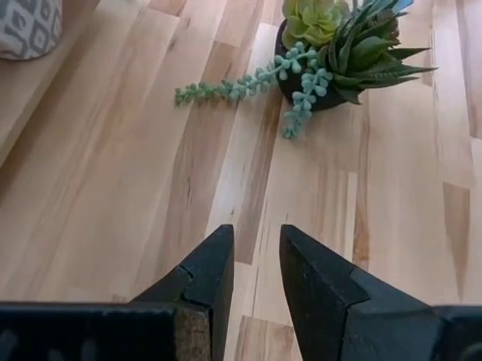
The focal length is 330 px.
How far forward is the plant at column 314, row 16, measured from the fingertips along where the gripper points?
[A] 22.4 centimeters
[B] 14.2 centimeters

A

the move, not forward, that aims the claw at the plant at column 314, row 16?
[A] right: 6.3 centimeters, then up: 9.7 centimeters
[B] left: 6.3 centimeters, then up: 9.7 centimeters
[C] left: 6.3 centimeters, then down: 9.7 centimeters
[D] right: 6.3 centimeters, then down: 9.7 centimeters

A

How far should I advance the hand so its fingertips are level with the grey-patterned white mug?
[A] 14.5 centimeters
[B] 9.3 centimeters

A

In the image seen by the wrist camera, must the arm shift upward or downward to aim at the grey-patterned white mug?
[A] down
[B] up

B

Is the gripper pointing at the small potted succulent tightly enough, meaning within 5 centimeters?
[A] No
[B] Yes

A

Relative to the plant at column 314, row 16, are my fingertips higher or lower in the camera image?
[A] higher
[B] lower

B

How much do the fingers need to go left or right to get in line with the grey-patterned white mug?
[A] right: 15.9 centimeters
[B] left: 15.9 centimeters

B

